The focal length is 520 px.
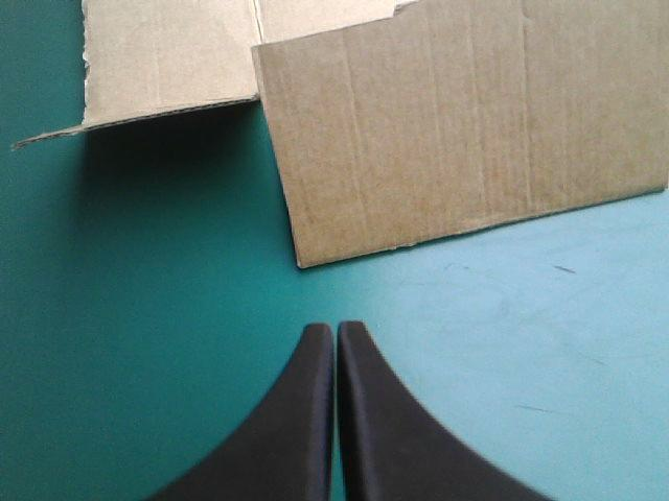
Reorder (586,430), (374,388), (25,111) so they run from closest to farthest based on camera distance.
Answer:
(374,388) → (586,430) → (25,111)

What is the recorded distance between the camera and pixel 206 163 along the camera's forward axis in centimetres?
26.5

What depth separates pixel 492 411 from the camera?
20.9 cm

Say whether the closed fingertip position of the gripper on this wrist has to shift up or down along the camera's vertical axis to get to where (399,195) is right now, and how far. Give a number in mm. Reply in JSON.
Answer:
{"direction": "up", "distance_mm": 45}

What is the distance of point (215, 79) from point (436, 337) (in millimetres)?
180

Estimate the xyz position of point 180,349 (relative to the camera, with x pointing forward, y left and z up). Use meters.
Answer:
(0.227, 0.065, -0.054)

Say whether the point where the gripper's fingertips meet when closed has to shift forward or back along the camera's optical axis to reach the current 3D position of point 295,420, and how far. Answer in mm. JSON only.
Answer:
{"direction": "back", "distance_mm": 43}

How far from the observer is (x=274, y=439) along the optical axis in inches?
2.82

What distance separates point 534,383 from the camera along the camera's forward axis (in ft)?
0.698

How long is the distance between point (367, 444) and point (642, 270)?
0.208m

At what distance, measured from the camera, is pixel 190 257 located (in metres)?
0.244

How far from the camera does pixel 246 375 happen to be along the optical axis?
0.220 metres

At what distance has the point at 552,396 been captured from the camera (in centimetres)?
21.1

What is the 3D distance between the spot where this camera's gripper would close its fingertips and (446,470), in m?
0.058

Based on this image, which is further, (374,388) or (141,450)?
(141,450)

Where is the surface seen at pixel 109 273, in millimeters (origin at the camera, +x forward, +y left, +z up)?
(243, 103, -23)

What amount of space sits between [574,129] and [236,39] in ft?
0.613

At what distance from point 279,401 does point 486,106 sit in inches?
7.28

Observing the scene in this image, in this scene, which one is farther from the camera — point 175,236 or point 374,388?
point 175,236

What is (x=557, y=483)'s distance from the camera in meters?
0.197

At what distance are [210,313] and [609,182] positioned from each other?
0.194 m

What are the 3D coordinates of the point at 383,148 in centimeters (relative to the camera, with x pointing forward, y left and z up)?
(23.1, -2.4, 3.4)

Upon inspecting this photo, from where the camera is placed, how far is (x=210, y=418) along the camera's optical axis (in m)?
0.214

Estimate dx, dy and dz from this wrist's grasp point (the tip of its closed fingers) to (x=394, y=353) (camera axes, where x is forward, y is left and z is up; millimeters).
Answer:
(101, -26, -23)

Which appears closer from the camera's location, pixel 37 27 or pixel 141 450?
pixel 141 450

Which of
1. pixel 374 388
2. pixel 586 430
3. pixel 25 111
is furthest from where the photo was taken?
pixel 25 111

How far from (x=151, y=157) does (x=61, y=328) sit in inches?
3.66
